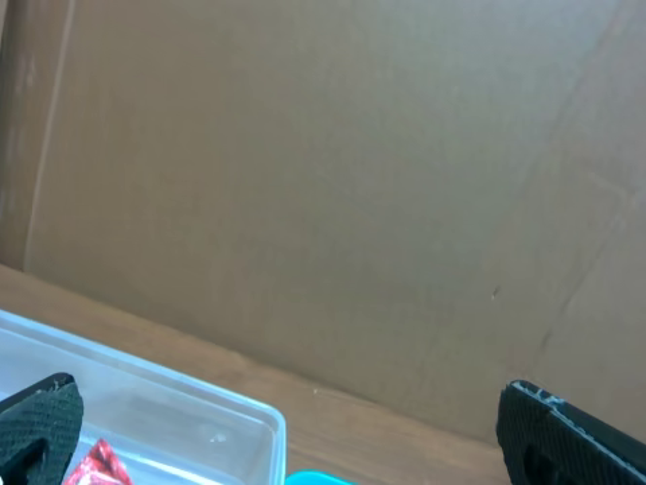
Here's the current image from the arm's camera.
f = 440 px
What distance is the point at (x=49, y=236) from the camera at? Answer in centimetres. 68.4cm
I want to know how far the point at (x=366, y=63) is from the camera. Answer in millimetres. 566mm
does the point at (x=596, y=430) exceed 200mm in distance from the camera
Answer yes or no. no
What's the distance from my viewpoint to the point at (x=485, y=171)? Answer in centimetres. 59.0cm
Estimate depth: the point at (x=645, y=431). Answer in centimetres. 68.5cm
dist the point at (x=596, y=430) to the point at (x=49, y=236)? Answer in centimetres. 78.6cm
